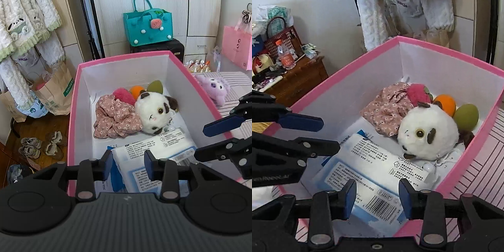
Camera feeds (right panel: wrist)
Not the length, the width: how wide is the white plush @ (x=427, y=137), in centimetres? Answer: Around 7.9 cm, I'd say.
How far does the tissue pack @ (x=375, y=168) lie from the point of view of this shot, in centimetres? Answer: Roughly 24.1 cm from the viewpoint.
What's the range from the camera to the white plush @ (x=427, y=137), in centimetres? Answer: The camera is 22.5 cm from the white plush @ (x=427, y=137).
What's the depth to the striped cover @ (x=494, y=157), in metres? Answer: 0.252 m, roughly.
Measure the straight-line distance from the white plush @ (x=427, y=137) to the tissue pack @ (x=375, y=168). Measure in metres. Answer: The distance is about 0.074 m.
